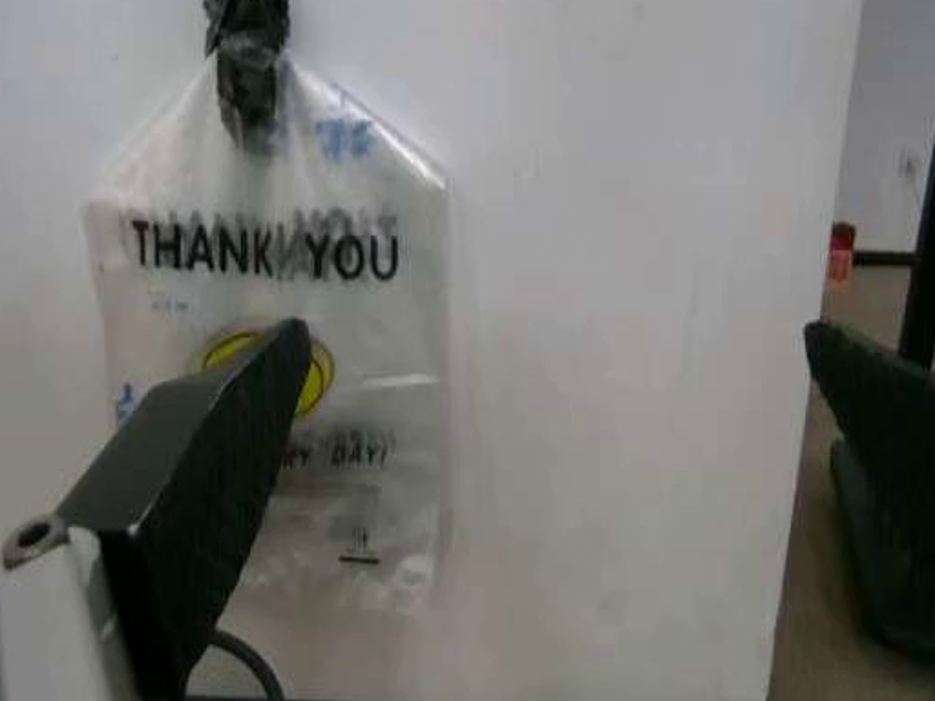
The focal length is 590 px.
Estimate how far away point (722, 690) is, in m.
0.633
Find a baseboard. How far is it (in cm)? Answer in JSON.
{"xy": [866, 258], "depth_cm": 258.6}
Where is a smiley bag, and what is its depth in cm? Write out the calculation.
Location: (262, 205)
Edge pixels: (93, 276), (444, 279)
Size in the image = √((444 - 93)² + (279 - 276)²) = 351 px
Physical size ≈ 32.1 cm
Depth = focal length · physical size / size in the image = 590 · 32.1 / 351 = 54.0 cm
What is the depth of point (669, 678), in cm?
63.0
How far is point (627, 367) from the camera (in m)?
0.558
